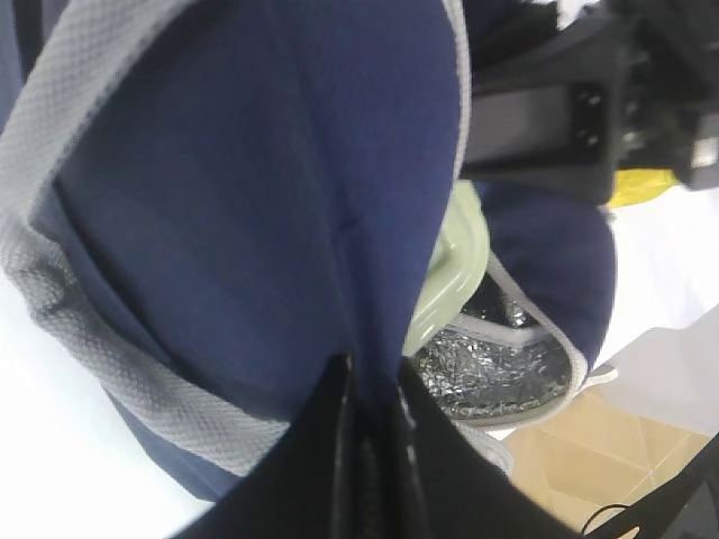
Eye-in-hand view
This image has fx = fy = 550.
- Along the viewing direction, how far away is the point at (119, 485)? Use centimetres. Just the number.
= 29.9
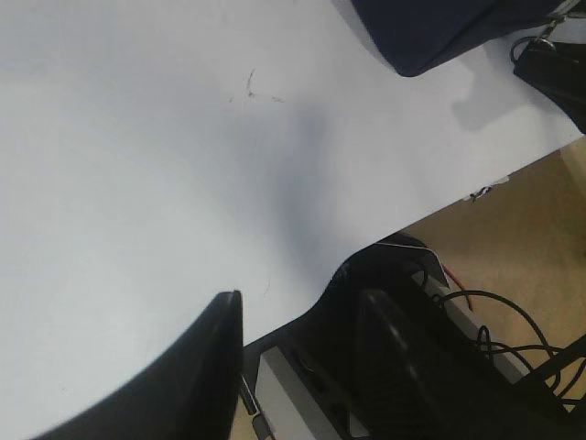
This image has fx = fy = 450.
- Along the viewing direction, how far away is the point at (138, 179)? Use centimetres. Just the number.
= 34.6
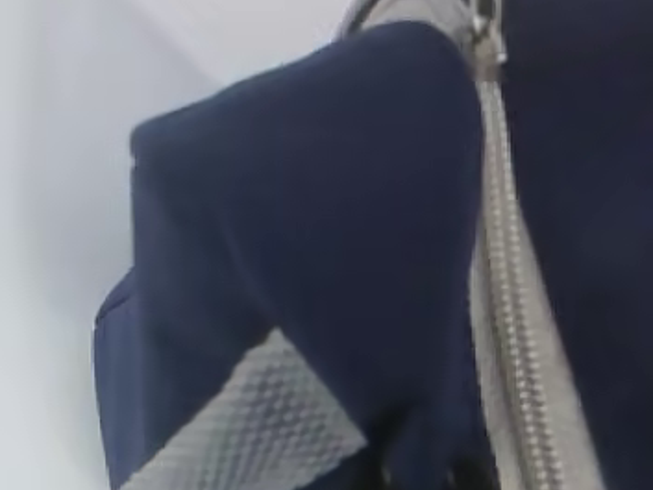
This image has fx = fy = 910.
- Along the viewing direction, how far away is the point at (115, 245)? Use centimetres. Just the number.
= 33.9
